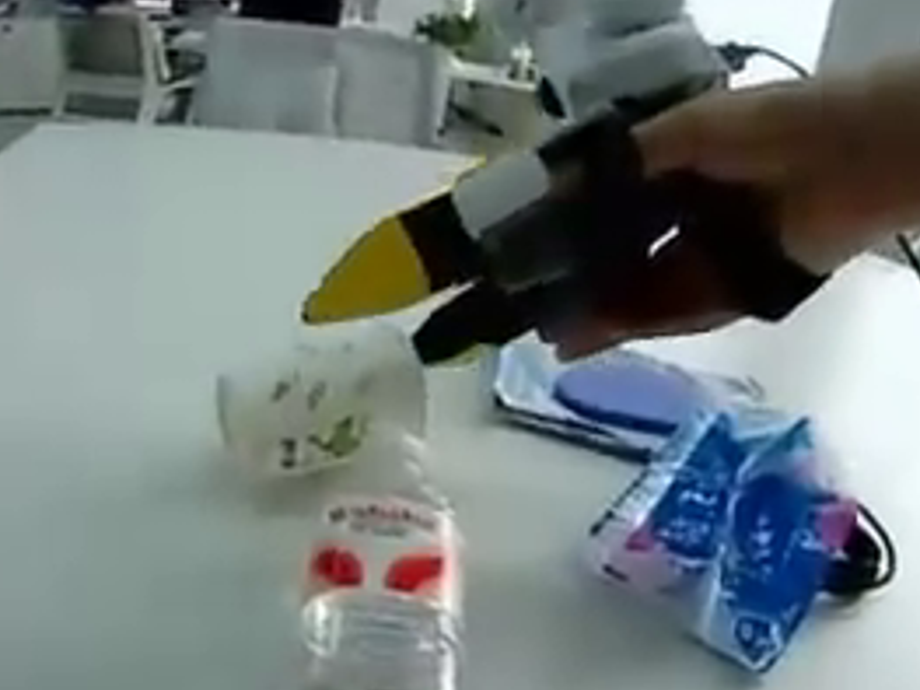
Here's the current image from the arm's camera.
Was the camera aimed too far right to have the paper cup centred? Answer: yes
If the paper cup were slid sideways to the nearer side edge of the photo, which edge would it reach, right or left? Answer: left
